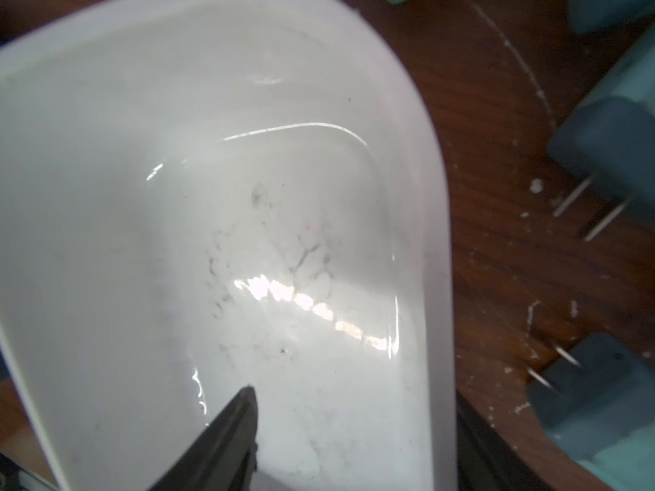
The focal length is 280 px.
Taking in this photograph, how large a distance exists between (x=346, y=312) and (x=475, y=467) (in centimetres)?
7.7

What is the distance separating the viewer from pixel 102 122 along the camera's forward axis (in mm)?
105

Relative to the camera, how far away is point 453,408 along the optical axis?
0.232 ft

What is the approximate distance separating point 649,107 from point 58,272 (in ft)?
0.685

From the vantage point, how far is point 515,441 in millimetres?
132

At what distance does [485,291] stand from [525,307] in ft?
0.056

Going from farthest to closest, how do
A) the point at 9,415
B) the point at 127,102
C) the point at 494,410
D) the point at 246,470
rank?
1. the point at 9,415
2. the point at 494,410
3. the point at 127,102
4. the point at 246,470

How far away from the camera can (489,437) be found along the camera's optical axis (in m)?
0.060

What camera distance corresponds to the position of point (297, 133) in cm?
11.3

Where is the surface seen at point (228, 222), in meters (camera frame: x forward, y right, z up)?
(0.133, -0.048, 0.010)

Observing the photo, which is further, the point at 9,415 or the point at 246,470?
the point at 9,415

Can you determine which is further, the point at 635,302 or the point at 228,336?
the point at 228,336

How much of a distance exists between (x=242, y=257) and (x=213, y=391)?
86mm

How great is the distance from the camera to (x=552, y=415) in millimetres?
103

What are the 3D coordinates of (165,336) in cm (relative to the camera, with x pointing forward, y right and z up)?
(15.6, -9.1, -4.8)

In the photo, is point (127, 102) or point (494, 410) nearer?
point (127, 102)

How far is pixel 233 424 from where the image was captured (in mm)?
72

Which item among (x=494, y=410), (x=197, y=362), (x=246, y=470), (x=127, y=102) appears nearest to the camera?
(x=246, y=470)

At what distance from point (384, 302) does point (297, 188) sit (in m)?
0.062

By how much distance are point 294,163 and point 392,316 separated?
0.255ft

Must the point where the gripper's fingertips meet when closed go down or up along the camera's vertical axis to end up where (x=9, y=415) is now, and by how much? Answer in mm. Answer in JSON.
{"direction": "down", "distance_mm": 94}

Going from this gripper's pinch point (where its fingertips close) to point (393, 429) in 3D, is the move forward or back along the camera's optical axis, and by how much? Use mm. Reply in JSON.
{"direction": "forward", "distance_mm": 47}

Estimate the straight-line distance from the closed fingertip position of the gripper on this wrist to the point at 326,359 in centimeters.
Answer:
4.8

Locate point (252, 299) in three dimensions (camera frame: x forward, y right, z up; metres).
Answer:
(0.143, -0.039, -0.026)

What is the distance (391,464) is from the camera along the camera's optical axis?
0.483ft

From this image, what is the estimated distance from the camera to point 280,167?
120mm

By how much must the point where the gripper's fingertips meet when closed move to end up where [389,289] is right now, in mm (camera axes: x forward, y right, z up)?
(30, 22, 33)
